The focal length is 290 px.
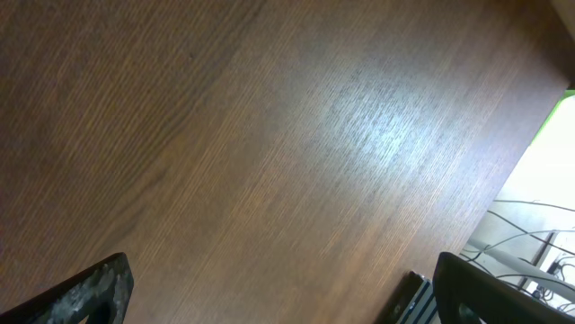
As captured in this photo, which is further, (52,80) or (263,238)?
(263,238)

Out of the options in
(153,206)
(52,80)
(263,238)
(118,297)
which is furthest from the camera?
(263,238)

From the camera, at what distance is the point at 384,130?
0.306 meters

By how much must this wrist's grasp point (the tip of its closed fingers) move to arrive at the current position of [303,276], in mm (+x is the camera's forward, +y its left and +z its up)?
(222, -20, -91)

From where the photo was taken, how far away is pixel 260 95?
25.6 centimetres

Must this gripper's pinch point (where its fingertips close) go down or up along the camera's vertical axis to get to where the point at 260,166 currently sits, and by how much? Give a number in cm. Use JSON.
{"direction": "up", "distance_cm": 3.0}

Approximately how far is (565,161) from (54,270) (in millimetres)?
1868

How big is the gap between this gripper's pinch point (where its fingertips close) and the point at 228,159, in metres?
0.177

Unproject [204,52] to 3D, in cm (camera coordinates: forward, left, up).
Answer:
(23.4, 6.5, 8.7)

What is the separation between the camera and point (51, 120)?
0.694 ft

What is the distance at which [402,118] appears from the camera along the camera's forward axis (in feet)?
1.017

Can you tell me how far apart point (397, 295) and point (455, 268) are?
1.109 ft

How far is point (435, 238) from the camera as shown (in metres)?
0.370

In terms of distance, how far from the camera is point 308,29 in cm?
25.6

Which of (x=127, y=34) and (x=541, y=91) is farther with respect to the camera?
(x=541, y=91)

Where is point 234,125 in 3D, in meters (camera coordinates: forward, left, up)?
(0.255, 0.044, 0.031)

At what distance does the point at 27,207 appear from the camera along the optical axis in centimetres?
22.0

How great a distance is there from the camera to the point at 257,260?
0.294 m

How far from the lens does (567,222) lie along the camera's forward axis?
1463 mm

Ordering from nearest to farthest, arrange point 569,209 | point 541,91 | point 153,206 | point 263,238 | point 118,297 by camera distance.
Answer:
point 118,297, point 153,206, point 263,238, point 541,91, point 569,209

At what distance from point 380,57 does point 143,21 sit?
0.210 m

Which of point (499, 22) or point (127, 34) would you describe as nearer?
point (127, 34)

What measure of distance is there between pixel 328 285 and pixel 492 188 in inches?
9.99

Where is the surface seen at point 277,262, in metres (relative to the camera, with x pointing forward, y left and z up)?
(0.302, 0.008, -0.105)

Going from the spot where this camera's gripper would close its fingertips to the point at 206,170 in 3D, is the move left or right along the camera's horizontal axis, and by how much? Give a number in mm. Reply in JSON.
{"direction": "left", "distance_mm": 69}

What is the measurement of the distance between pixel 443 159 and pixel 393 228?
0.328 ft

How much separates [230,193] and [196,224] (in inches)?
1.65
